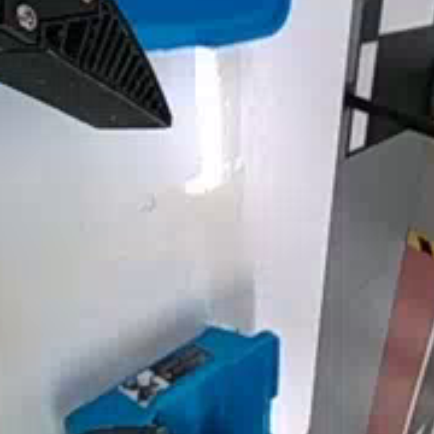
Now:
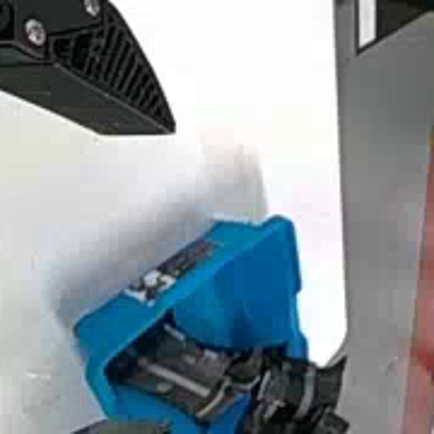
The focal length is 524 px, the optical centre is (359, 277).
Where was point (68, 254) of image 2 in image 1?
[76, 353]
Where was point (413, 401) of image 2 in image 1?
out of view
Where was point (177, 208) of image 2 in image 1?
[177, 315]
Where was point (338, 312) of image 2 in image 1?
[304, 410]
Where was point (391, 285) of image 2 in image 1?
[353, 373]
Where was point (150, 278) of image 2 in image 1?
[143, 377]
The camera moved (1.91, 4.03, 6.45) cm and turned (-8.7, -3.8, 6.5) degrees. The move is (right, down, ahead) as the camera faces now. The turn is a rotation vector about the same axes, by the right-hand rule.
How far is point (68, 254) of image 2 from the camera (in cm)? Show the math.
In image 1: (76, 353)
Lens distortion: small
Without the rotation = (76, 353) rotated by (8.7, 3.8, -6.5) degrees = (128, 300)
Shift in x = 128 - 68 = 60 px
Pixels from centre = 128 - 359 = -231 px
Depth = (focal length * move right - pixels from centre * move ahead) / shift = (524 * 1.91 - (-231) * 6.45) / 60 = (1000.84 - (-1489.95)) / 60 = 2490.79 / 60 = 41.5 cm
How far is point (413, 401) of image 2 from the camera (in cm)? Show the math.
In image 1: out of view, so can't triangulate
Depth by eye ~ 481.9 cm
